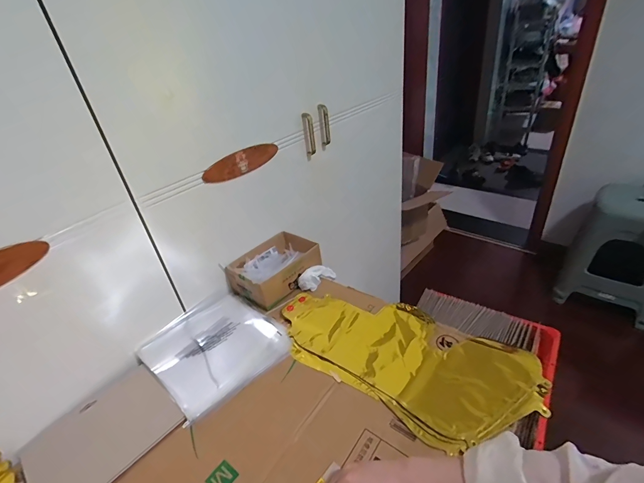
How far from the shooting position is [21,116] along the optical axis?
57.5 cm

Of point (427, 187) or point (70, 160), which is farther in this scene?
point (427, 187)

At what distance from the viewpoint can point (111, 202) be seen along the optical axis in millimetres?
593

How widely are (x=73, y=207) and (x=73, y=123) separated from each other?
0.161 metres

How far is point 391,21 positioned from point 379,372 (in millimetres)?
987

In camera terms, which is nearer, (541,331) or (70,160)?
(70,160)

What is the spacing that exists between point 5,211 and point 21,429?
1.119ft

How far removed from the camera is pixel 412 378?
530mm

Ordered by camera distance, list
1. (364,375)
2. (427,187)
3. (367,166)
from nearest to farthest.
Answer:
(364,375)
(367,166)
(427,187)

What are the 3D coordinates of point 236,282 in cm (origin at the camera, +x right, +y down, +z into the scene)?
(-18.8, 9.0, 73.0)

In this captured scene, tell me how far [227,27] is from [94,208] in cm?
52.2

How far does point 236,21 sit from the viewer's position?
2.545 ft

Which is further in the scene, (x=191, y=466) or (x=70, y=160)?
(x=70, y=160)

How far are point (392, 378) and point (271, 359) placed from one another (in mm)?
210

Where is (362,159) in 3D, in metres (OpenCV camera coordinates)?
(0.148, -0.297, 1.207)

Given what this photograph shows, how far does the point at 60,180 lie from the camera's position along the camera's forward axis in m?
0.589

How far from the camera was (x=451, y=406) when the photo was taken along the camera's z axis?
495mm

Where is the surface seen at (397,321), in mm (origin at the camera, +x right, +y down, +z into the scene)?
(142, 151, 626)

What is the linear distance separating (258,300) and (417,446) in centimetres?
40.0

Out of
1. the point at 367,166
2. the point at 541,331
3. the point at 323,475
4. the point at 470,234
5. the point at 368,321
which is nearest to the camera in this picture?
the point at 323,475

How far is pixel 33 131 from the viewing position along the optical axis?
0.582 meters

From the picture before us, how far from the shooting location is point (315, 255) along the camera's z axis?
76.7 centimetres

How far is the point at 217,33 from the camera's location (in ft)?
2.586
